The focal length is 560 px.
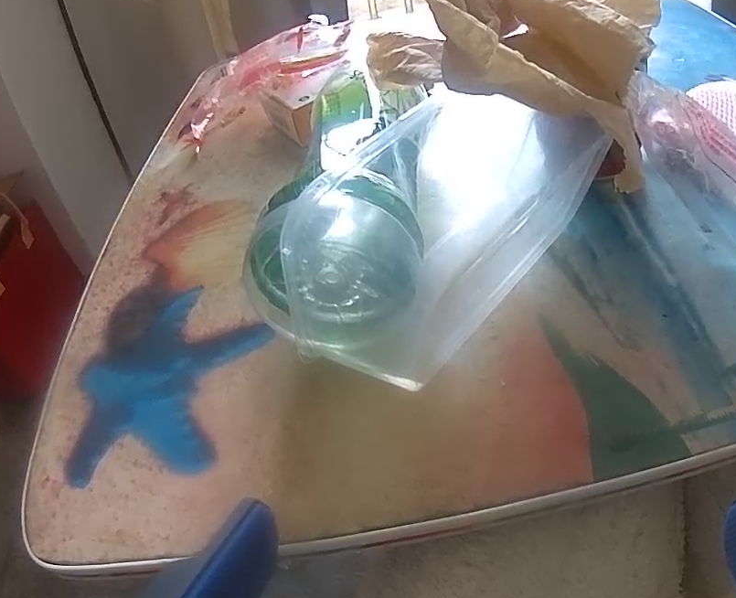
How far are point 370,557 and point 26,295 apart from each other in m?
1.129

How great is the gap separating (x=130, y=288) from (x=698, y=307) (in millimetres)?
315

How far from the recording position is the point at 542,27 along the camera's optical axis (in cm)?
18.2

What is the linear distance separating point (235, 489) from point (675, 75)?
43.3 centimetres

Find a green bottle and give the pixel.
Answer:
(336, 225)

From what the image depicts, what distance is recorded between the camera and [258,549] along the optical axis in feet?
0.349

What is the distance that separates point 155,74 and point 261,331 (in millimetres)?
1196

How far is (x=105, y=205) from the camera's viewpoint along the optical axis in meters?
1.281

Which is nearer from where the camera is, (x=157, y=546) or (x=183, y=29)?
(x=157, y=546)

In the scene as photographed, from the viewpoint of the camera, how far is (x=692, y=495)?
0.218 m

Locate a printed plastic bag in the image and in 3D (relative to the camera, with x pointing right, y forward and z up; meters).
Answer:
(729, 170), at (0.135, 0.180, 0.053)

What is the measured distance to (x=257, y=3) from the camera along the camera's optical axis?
110.9cm

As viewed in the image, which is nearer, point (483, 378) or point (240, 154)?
point (483, 378)

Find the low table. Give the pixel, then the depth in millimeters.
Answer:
(409, 463), 204 millimeters

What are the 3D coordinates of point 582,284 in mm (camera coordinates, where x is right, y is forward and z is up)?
(97, 244, 7)

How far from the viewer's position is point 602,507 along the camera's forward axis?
0.189 metres

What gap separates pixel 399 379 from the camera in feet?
0.747

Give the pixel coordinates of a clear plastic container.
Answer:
[427, 225]

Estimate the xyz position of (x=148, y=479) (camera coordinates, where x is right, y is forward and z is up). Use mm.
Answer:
(-101, 227, -75)

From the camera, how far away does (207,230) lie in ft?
1.152

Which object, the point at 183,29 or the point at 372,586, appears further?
the point at 183,29
